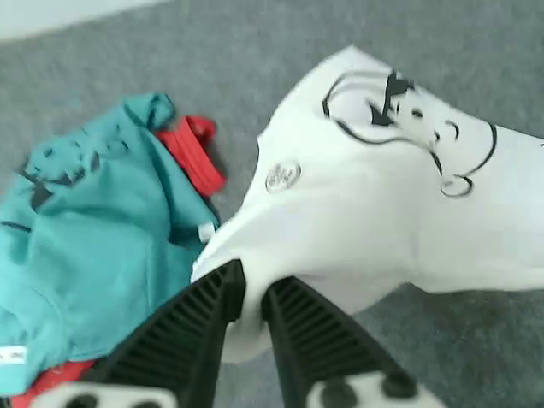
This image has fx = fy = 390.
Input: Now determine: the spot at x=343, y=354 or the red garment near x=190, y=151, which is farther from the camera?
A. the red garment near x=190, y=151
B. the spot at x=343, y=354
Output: A
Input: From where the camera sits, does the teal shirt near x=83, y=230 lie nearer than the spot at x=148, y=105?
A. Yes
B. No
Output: A
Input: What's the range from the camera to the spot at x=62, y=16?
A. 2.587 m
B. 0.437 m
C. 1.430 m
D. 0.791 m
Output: B
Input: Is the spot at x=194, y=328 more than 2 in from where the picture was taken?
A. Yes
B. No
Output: A
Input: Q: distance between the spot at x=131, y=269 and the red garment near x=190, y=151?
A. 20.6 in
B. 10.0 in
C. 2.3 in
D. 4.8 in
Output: D
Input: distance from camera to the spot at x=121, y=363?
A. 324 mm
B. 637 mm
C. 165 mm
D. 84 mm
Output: D
